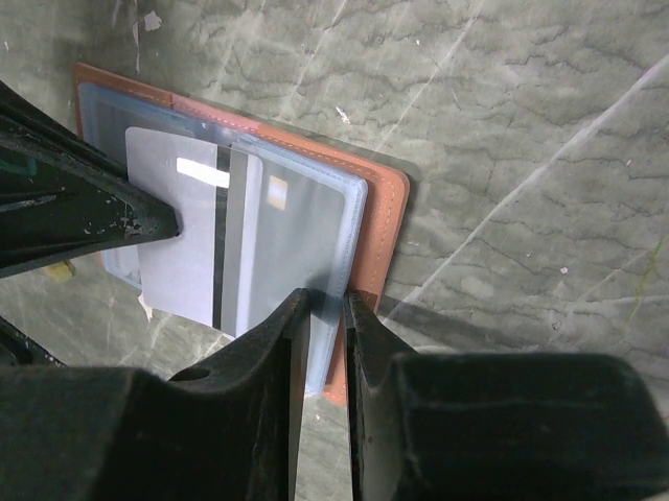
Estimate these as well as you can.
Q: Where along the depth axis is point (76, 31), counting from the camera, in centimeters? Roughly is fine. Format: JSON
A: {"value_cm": 17}
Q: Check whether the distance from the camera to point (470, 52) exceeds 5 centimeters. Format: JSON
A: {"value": true}
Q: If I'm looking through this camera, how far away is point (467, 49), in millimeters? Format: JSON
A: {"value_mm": 107}
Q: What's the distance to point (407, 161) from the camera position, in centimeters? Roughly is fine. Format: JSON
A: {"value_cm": 13}
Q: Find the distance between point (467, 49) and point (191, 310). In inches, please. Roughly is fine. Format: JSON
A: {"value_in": 6}
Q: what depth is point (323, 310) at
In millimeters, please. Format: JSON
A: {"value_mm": 152}
